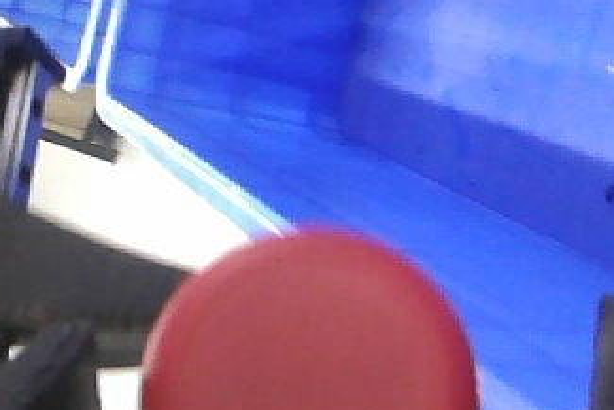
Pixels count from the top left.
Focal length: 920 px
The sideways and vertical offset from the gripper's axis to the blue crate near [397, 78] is 4.0 cm right and 9.4 cm down.
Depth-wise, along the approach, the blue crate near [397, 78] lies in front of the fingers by 42.8 cm.
